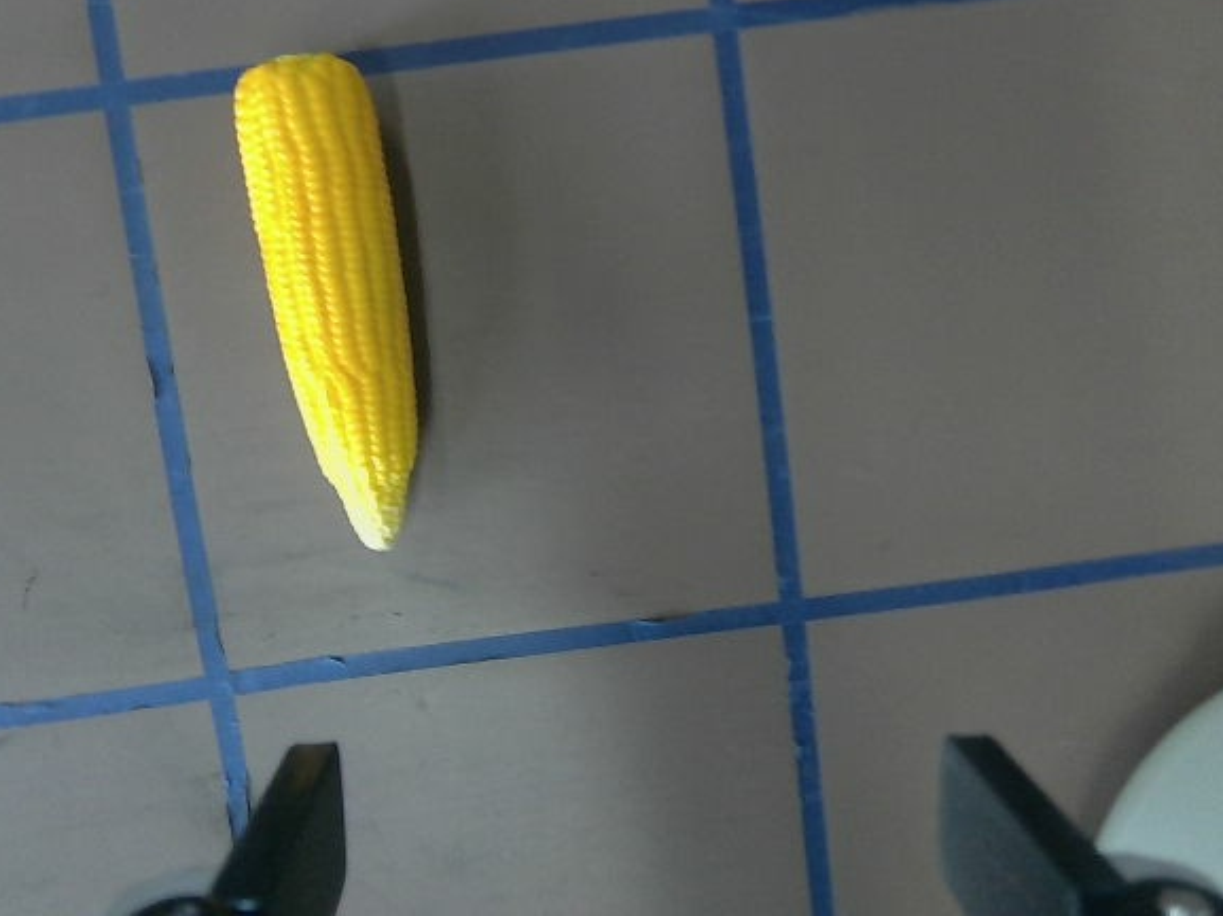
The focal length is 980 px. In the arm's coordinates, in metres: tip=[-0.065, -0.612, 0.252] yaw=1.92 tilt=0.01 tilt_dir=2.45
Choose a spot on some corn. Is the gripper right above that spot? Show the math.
Corn: pixel (308, 132)
Spot straight below the gripper: (581, 489)
Error right in the image ≈ -0.098 m
Error up in the image ≈ 0.138 m
Image right, in the arm's axes = (cos(yaw), sin(yaw)) = (cos(1.92), sin(1.92)) = (-0.342, 0.940)
Image up, in the arm's axes = (-sin(yaw), cos(yaw)) = (-0.940, -0.342)
Move = error right × image right + error up × image up = -0.098 × (-0.342, 0.940) + 0.138 × (-0.940, -0.342) = (-0.096, -0.139) m
New position = tip + move = (-0.065, -0.612) + (-0.096, -0.139) = (-0.161, -0.751) m
Length of the move = √((-0.096)² + (-0.139)²) = 0.169 m
Lined up (within 0.02 m)? 0.169 ≥ 0.02, so no
